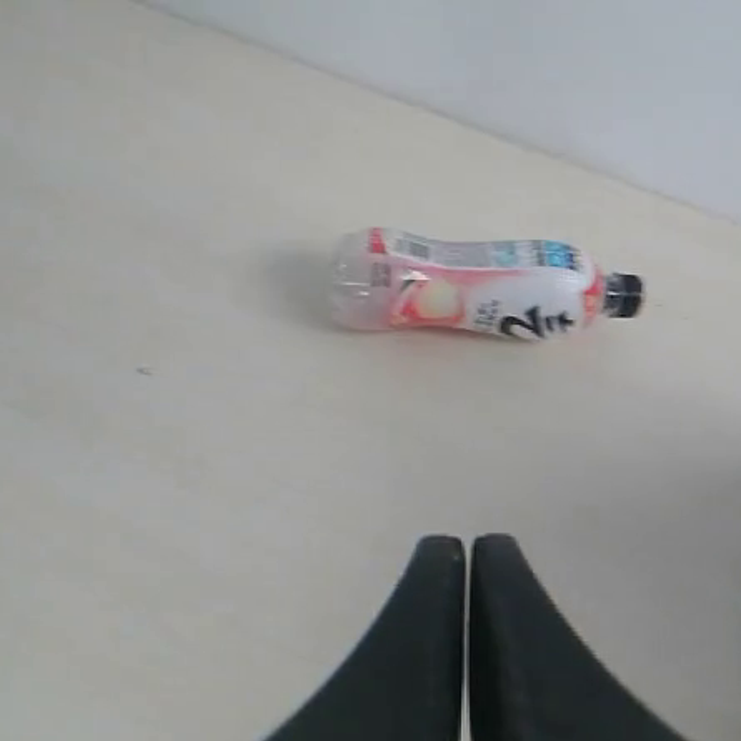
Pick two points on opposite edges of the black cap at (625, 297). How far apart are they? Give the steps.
Physical size ≈ 2.9 cm
Edges: (625, 273), (625, 317)
Apparent size = 317 − 273 = 44 px
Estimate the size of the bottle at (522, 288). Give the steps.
Physical size ≈ 20.7 cm
Edges: (335, 276), (644, 297)
Apparent size = √((644 − 335)² + (297 − 276)²) = 310 px
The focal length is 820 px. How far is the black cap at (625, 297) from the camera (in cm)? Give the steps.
Distance = focal length × physical size ÷ apparent size = 820 × 2.9 ÷ 44 = 54.0 cm
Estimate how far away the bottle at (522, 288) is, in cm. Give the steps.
Distance = focal length × physical size ÷ apparent size = 820 × 20.7 ÷ 310 = 54.8 cm
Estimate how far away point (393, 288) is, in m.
0.509
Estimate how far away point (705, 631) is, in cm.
44.5
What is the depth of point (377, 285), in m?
0.507
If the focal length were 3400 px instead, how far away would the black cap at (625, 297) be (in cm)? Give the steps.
Distance = focal length × physical size ÷ apparent size = 3400 × 2.9 ÷ 44 = 224.1 cm
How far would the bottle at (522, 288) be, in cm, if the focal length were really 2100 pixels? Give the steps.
Distance = focal length × physical size ÷ apparent size = 2100 × 20.7 ÷ 310 = 140.2 cm
